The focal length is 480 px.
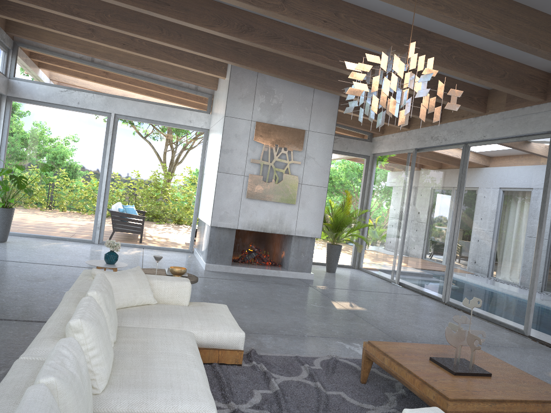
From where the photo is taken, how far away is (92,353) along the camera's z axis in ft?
7.69

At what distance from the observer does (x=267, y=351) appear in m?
4.31

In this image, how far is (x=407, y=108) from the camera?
9.60ft

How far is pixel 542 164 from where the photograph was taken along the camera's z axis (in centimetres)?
647

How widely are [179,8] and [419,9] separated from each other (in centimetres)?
317

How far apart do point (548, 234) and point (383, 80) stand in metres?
10.1

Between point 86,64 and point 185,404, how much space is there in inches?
346

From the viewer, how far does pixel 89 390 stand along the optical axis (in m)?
1.96

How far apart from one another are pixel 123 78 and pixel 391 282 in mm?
6877

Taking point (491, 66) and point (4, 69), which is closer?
point (491, 66)

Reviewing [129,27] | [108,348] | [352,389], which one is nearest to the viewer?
[108,348]

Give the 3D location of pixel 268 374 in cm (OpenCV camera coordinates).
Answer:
(-6, 128, 365)

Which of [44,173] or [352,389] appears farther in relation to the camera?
[44,173]

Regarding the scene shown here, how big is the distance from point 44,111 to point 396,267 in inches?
301

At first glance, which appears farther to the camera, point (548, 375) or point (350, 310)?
point (350, 310)

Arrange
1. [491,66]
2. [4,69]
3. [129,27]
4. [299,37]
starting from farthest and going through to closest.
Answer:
1. [4,69]
2. [129,27]
3. [299,37]
4. [491,66]

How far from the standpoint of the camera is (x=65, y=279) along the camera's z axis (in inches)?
241

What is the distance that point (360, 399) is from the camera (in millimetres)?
3467

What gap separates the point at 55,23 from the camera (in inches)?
310

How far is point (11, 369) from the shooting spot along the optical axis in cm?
201

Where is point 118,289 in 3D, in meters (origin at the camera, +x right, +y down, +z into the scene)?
(-1.29, 0.68, 3.92)

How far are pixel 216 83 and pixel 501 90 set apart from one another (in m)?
5.48

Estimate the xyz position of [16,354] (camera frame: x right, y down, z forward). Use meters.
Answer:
(-1.89, 1.08, 3.47)
